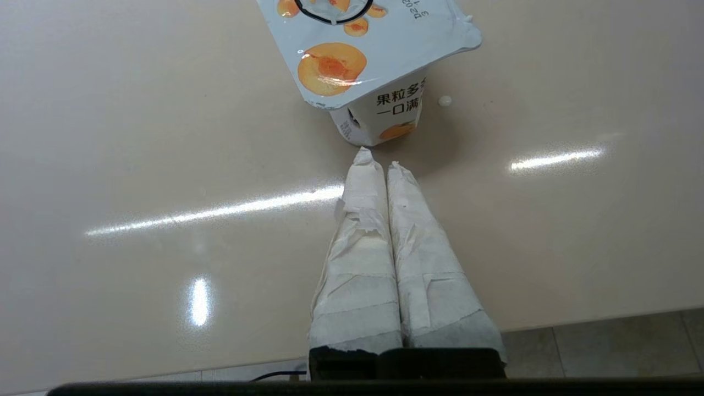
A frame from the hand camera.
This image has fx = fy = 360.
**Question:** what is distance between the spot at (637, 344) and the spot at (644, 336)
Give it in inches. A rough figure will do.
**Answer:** In the real scene, the spot at (637, 344) and the spot at (644, 336) are separated by 1 in, point to point.

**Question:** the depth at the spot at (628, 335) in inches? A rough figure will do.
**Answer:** The image puts the spot at (628, 335) at a depth of 37 in.

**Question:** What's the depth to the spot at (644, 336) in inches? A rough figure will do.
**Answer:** From the viewpoint of this photo, the spot at (644, 336) is 37 in away.

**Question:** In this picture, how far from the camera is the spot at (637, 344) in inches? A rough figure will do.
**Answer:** The depth of the spot at (637, 344) is 37 in.

